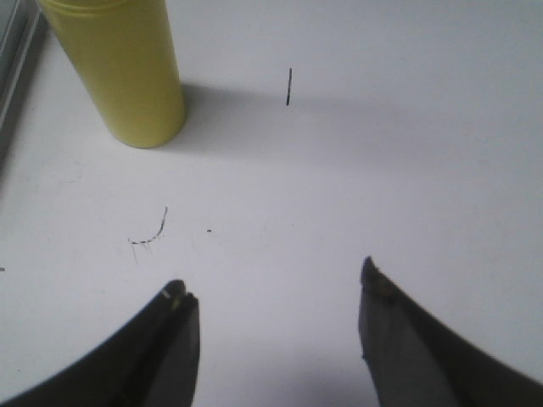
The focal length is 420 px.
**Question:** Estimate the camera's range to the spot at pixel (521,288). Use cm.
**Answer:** about 31.7 cm

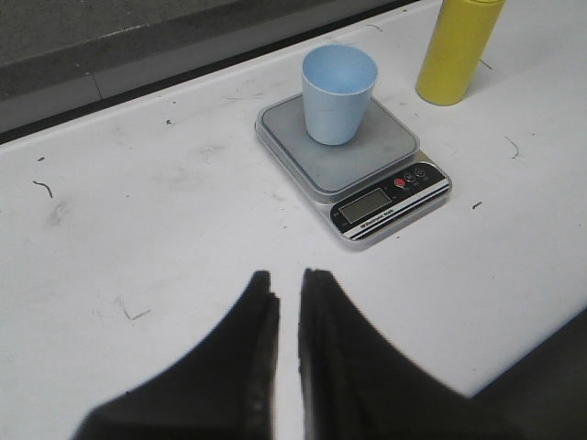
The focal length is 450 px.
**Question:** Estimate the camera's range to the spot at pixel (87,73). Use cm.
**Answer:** about 52.1 cm

